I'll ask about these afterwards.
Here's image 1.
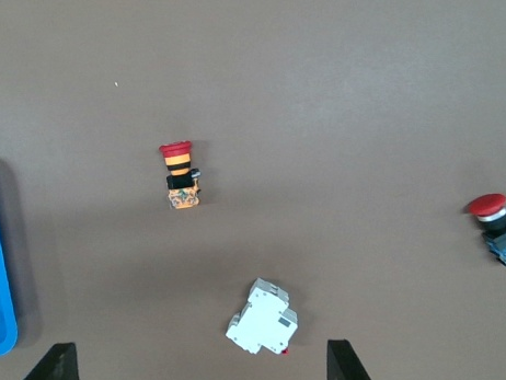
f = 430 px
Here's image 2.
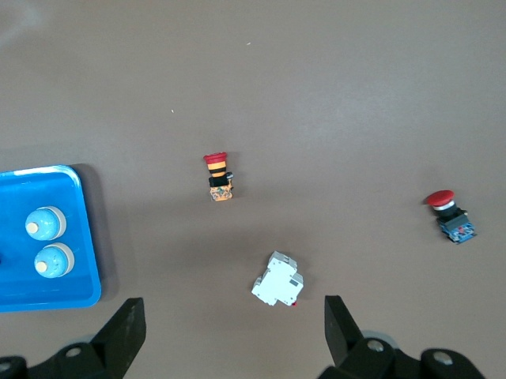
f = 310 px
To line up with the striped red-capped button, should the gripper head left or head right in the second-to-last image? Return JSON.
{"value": "right"}
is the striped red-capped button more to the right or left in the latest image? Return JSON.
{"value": "right"}
